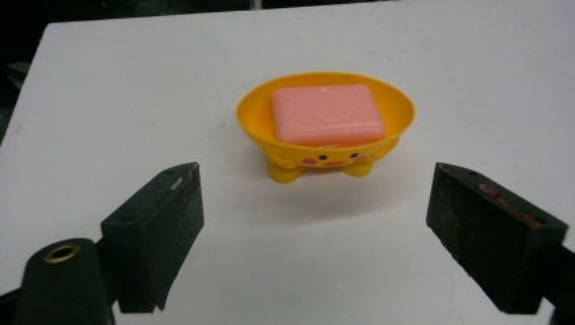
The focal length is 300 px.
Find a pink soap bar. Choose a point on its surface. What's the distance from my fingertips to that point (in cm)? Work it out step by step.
Where the fingertips would meet: at (312, 182), depth ≈ 11.4 cm
Pink soap bar: at (326, 115), depth ≈ 20.5 cm
Ahead = object depth - fingertip depth = 20.5 - 11.4 = 9.1 cm
Right of the fingertips ≈ 1.7 cm
Down from the fingertips ≈ -4.0 cm
Straight-line distance = √(ahead² + right² + down²) = √(9.1² + 1.7² + (-4.0)²) = 10.1 cm
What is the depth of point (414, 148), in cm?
26.5
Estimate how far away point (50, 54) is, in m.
0.306
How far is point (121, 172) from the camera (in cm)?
23.2
